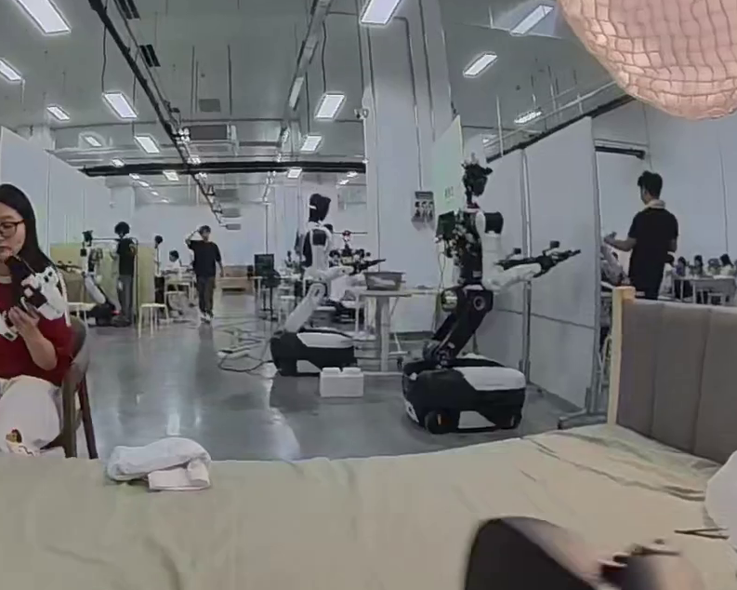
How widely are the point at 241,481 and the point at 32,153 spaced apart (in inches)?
281.11

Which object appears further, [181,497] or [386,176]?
[386,176]

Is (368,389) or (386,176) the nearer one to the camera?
(368,389)

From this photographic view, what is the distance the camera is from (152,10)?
6.634m

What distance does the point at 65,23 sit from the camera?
4019 millimetres

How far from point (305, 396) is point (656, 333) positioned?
2837 millimetres

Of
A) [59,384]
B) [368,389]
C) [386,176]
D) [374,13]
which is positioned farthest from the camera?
[386,176]

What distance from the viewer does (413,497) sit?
1.030 m

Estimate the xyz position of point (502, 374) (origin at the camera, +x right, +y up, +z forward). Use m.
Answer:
(0.795, -0.456, 3.060)

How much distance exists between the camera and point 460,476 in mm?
1144

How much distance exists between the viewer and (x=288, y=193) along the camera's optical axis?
24.491 ft

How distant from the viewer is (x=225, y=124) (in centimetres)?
763.3

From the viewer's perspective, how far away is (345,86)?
7325mm

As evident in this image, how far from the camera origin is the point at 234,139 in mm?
7743

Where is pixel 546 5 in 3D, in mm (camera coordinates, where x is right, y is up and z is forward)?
(2998, 4295, 7239)

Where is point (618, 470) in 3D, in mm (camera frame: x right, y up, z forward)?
(592, -389, 1115)

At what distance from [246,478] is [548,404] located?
2.795 meters

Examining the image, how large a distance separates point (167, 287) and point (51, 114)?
11.180 ft

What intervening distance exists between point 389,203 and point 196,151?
3.296 m

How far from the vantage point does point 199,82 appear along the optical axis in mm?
7574

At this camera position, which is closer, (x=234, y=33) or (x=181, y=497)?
(x=181, y=497)

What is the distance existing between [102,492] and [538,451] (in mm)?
1024

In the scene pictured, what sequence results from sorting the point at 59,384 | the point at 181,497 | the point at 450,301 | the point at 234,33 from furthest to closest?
the point at 234,33 → the point at 450,301 → the point at 59,384 → the point at 181,497
